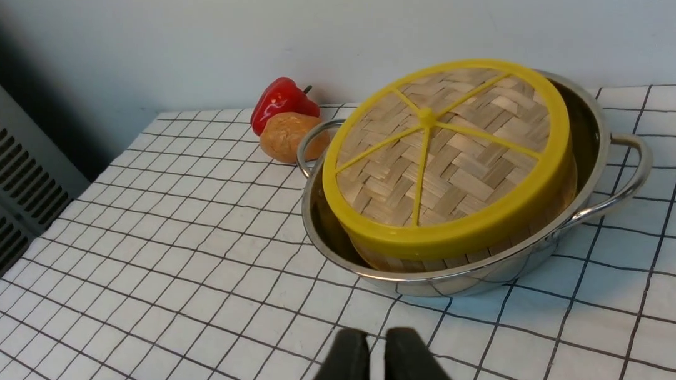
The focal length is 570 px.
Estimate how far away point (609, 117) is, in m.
0.582
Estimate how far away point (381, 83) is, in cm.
75.2
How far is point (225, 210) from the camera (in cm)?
75.7
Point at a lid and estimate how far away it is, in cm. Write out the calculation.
Location: (461, 127)
Opposite edges: (326, 194), (567, 125)
Size in pixels = √((567 - 326)² + (194 - 125)²) = 251 px
Real size ≈ 21.7 cm
Distance from the camera = focal length · real size / size in pixels = 570 · 21.7 / 251 = 49.3 cm
